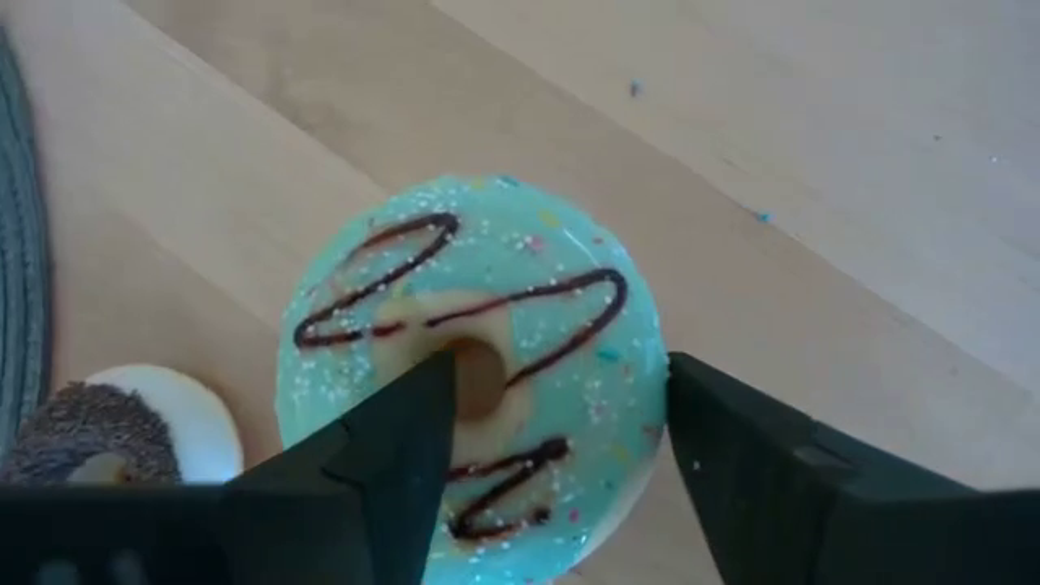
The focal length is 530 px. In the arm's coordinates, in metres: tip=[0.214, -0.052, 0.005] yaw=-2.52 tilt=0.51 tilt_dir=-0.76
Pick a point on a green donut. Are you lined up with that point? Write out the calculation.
Green donut: pixel (473, 390)
Going straight down, the gripper lands at: (570, 383)
Gap right in the picture ≈ -0.016 m
Gap up in the picture ≈ -0.001 m
Picture right, in the arm's axes = (cos(yaw), sin(yaw)) = (cos(-2.52), sin(-2.52)) = (-0.813, -0.582)
Picture up, in the arm's axes = (-sin(yaw), cos(yaw)) = (0.582, -0.813)
Move = gap right · picture right + gap up · picture up = -0.016 · (-0.813, -0.582) + (-0.001) · (0.582, -0.813) = (0.012, 0.010) m
Target = tip + move = (0.214, -0.052) + (0.012, 0.010) = (0.226, -0.042) m
Length of the move = √(0.012² + 0.010²) = 0.016 m
Lined up (within 0.02 m)? 0.016 < 0.02, so yes
